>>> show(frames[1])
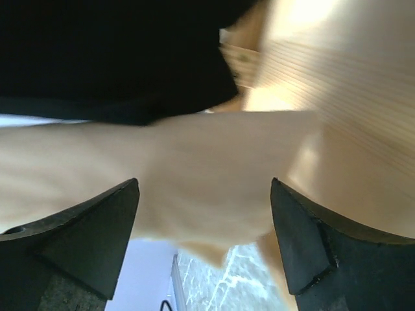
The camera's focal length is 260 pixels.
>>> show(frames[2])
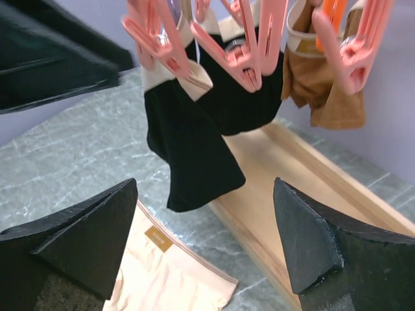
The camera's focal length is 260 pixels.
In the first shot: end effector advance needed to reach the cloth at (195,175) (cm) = 2
